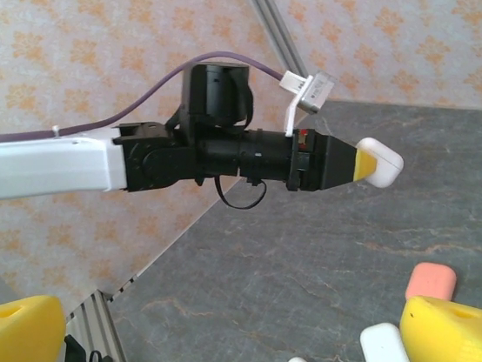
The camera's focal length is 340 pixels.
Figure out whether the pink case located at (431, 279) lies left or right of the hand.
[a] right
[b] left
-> [a] right
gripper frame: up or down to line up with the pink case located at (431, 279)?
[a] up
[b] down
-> [b] down
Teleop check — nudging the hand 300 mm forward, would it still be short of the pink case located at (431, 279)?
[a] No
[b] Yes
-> [a] No
